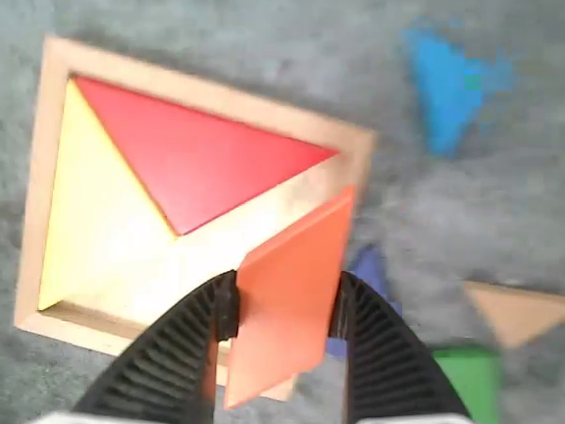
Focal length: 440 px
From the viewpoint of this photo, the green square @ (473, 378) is 19cm away.
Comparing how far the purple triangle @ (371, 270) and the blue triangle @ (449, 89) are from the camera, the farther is the purple triangle.
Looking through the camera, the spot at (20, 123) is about 18cm away.
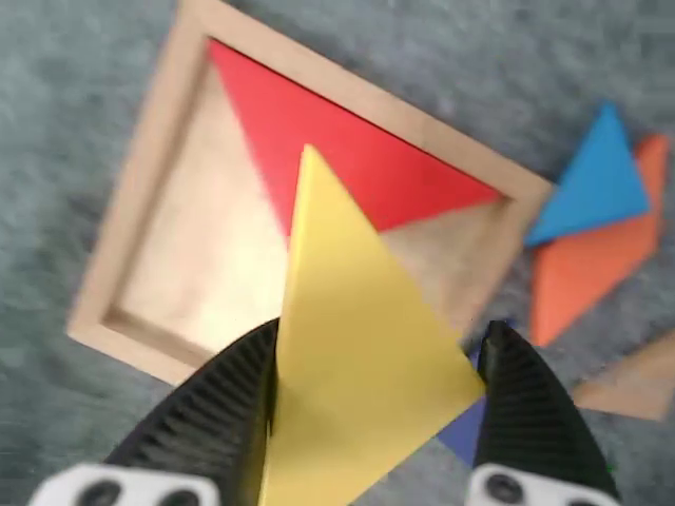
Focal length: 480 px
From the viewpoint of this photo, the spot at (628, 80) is 15cm away.
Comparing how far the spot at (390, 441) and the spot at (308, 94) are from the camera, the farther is the spot at (308, 94).
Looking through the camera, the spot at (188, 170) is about 16cm away.
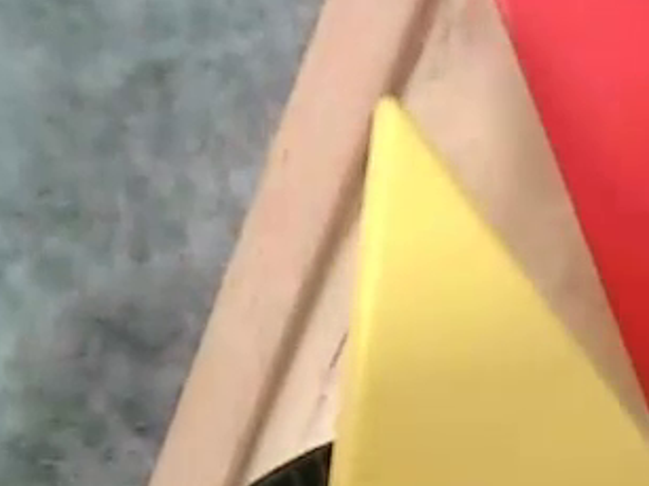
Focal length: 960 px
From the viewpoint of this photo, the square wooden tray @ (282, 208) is 12cm away.
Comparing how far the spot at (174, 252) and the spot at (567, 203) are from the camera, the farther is the spot at (174, 252).
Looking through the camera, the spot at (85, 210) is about 14cm away.
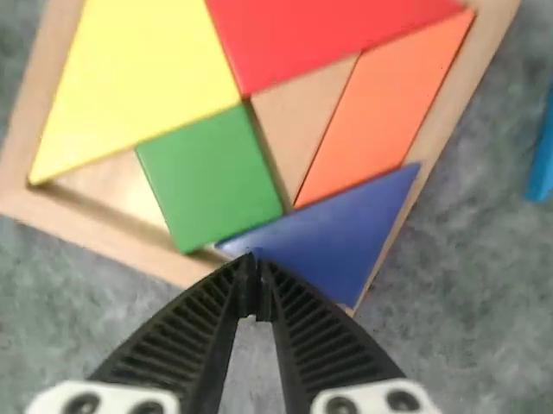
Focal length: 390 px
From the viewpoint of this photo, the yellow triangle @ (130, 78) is 11cm away.
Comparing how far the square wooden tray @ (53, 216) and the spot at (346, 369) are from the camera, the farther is the square wooden tray @ (53, 216).
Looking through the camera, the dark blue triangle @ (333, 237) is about 12cm away.
